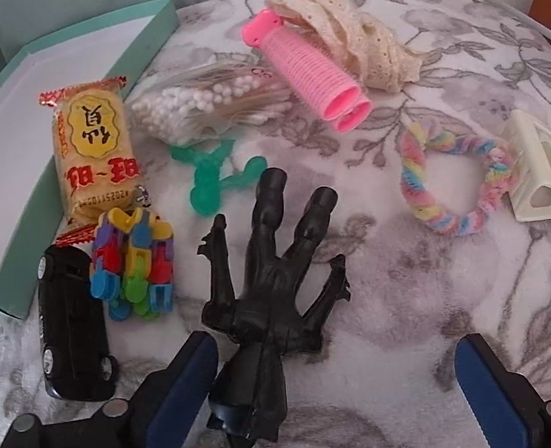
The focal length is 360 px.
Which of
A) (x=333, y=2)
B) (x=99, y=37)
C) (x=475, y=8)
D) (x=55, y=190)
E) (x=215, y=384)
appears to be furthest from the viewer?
(x=99, y=37)

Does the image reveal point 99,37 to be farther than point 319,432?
Yes

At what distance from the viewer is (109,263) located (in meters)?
0.129

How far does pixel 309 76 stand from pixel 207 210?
3.06 inches

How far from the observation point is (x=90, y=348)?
0.132 metres

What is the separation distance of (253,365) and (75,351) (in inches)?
3.13

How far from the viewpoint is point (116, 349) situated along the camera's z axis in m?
0.144

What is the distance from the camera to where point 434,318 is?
12.8 cm

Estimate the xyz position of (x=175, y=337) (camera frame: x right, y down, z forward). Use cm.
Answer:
(-4.4, 4.7, 14.3)

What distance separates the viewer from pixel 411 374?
118 mm

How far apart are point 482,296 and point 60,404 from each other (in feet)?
0.657

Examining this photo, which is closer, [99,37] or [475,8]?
[475,8]

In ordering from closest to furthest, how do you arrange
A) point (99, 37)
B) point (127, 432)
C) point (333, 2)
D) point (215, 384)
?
1. point (127, 432)
2. point (215, 384)
3. point (333, 2)
4. point (99, 37)

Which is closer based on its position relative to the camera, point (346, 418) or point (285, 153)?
point (346, 418)

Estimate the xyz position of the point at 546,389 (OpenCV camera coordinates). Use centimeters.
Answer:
(10.6, 6.7, 10.1)

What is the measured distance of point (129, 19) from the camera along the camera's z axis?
298mm

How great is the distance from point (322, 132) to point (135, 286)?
12.4 cm

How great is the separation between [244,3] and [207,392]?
12.90 inches

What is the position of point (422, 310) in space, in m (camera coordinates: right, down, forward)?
(0.058, 0.035, 0.131)

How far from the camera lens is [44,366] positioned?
11.3cm

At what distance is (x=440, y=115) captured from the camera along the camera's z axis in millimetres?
187

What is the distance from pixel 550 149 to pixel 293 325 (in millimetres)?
150

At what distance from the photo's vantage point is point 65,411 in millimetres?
130
